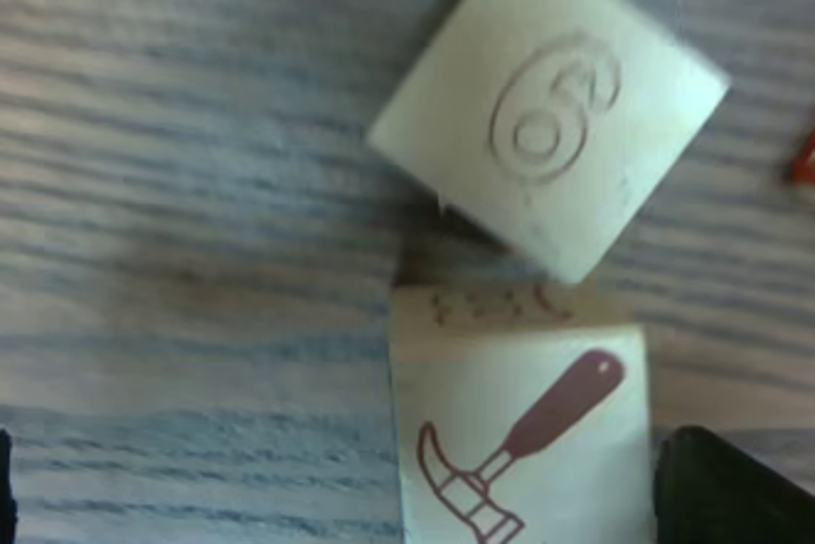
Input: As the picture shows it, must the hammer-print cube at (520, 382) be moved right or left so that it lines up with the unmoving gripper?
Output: Left
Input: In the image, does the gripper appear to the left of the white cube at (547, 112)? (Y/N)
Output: Y
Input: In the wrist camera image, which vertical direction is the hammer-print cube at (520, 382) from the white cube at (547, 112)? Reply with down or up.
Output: Down
